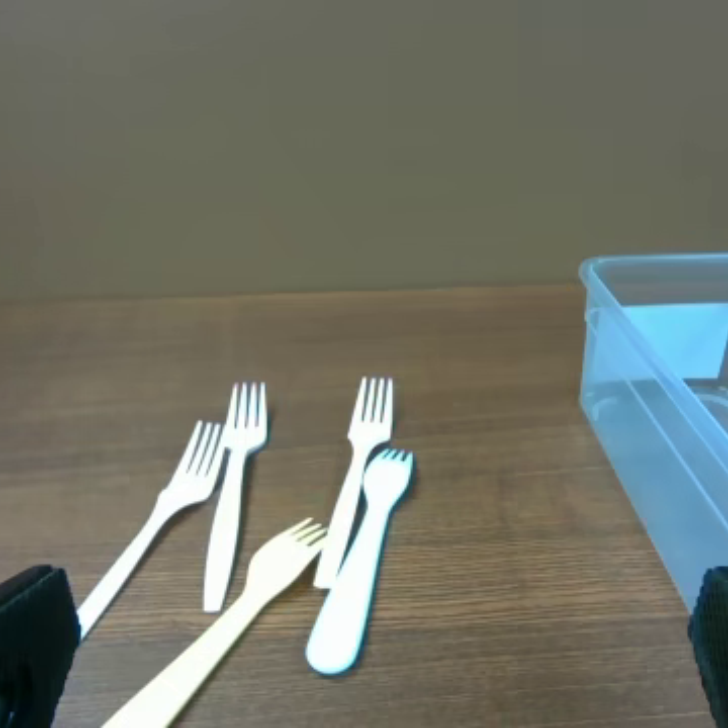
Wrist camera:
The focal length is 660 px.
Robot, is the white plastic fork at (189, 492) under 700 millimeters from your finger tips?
Yes.

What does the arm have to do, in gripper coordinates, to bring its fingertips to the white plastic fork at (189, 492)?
115 millimeters left / 158 millimeters down / 235 millimeters forward.

